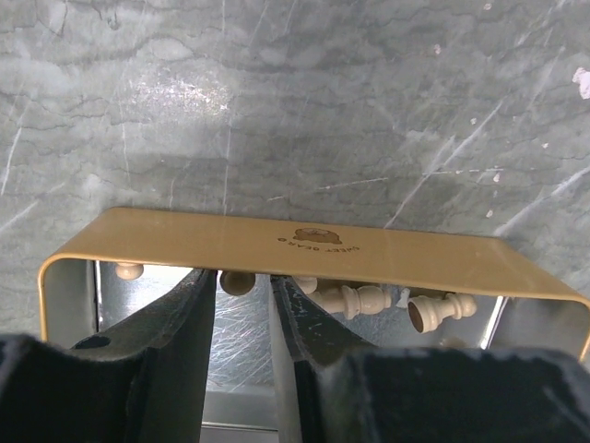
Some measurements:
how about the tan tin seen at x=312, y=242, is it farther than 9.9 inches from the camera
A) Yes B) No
B)
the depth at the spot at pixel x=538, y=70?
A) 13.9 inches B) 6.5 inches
B)
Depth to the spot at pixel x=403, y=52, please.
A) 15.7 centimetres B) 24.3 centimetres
A)
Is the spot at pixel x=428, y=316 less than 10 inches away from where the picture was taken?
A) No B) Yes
B)
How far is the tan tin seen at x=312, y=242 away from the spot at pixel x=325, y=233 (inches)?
0.4 inches.
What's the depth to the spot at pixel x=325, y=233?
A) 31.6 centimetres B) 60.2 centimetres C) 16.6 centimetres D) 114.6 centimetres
C)
